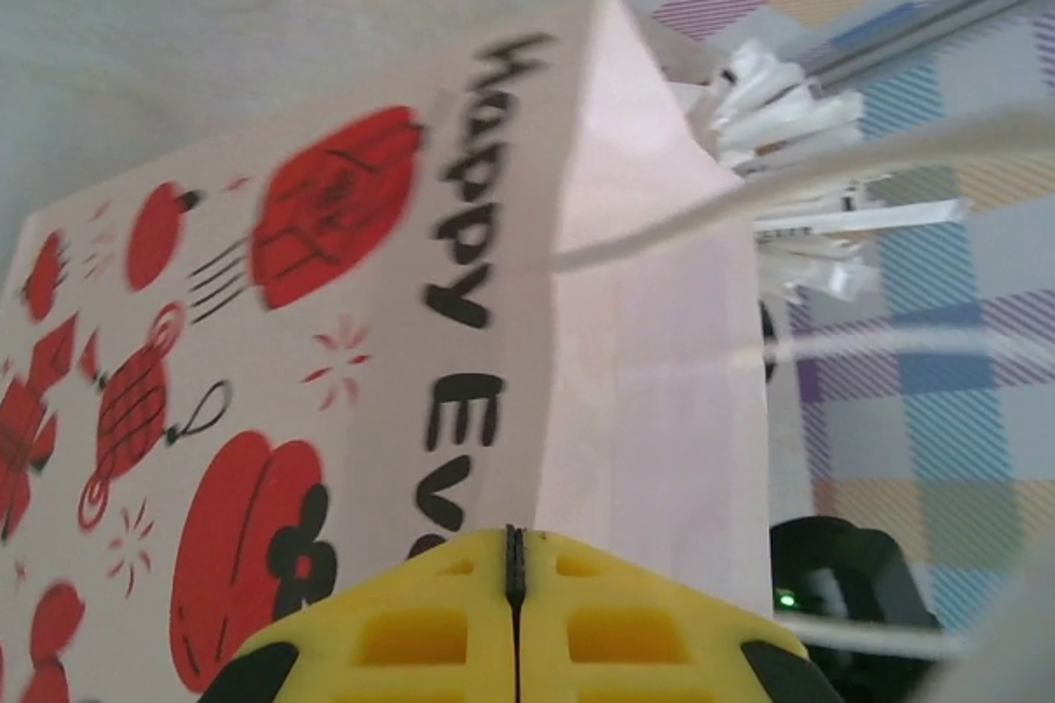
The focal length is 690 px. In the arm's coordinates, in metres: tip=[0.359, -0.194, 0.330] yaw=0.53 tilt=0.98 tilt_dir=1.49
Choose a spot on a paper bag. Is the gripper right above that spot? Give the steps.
Paper bag: pixel (290, 358)
Going straight down, the gripper lands at: (328, 552)
Offset right in the image ~ -0.001 m
Offset up in the image ~ 0.044 m
Image right, in the arm's axes = (cos(yaw), sin(yaw)) = (cos(0.53), sin(0.53)) = (0.863, 0.506)
Image up, in the arm's axes = (-sin(yaw), cos(yaw)) = (-0.506, 0.863)
Move = offset right * image right + offset up * image up = -0.001 * (0.863, 0.506) + 0.044 * (-0.506, 0.863) = (-0.023, 0.037) m
Target = tip + move = (0.359, -0.194) + (-0.023, 0.037) = (0.336, -0.157) m
Length of the move = sqrt((-0.023)**2 + 0.037**2) = 0.044 m
Lined up (within 0.02 m)? 0.044 >= 0.02, so no
